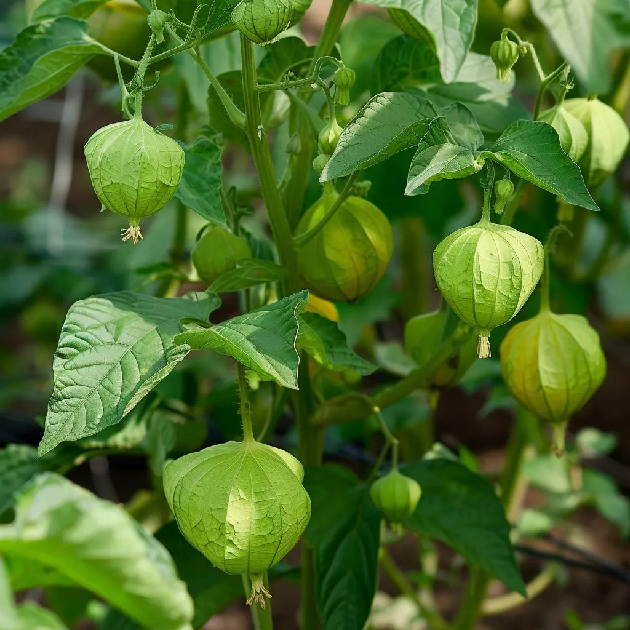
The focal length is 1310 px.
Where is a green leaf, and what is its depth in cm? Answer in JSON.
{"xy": [113, 359], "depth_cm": 39.4}
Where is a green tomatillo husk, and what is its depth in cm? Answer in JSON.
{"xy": [239, 506], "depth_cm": 39.5}
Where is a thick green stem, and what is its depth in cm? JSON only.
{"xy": [265, 165], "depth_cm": 43.7}
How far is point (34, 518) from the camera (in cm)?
31.4
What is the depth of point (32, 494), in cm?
32.2
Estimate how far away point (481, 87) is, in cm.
50.2
